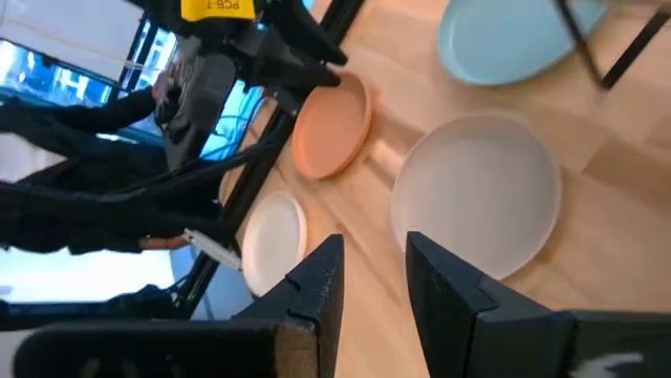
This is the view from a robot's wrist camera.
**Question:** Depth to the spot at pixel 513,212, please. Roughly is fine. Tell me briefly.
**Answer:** Roughly 34 centimetres from the viewpoint.

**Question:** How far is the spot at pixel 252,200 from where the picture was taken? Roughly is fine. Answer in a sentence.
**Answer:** Its depth is about 73 centimetres.

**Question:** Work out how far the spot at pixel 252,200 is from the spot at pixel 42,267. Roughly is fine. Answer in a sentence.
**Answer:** It's about 255 centimetres.

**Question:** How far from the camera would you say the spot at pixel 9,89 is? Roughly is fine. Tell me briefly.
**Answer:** Looks like 235 centimetres.

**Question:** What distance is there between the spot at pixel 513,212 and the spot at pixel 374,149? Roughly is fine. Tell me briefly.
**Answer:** About 22 centimetres apart.

